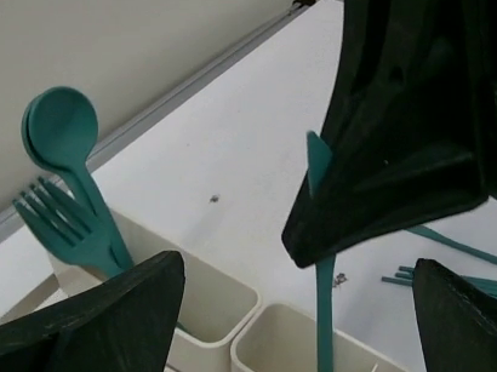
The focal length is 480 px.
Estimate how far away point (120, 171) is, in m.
0.552
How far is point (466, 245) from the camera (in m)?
0.505
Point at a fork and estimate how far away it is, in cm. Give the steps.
Location: (66, 228)
Endpoints: (50, 253), (92, 212)
Size in pixels = sqrt((92 - 50)^2 + (253 - 212)^2) = 59 px
Real size ≈ 2.6 cm
Distance from the camera = focal length * real size / size in pixels = 480 * 2.6 / 59 = 21.2 cm
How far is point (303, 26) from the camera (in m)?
0.806
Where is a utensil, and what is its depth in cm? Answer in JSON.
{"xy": [61, 127], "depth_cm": 26.2}
